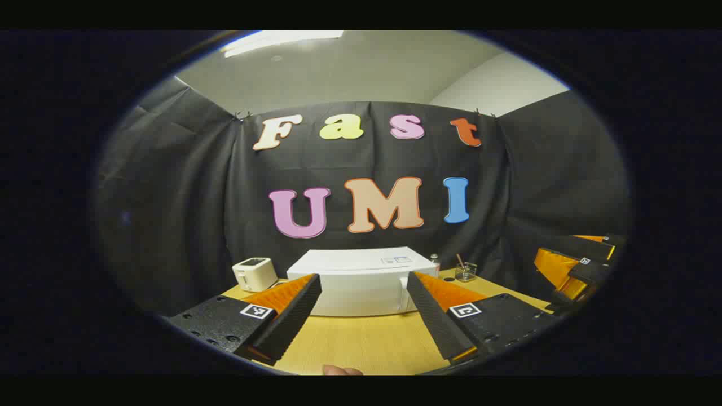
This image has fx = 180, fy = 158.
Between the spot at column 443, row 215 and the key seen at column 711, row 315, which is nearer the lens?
I don't see the key anywhere in the frame.
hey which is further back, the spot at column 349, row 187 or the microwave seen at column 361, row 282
the spot at column 349, row 187
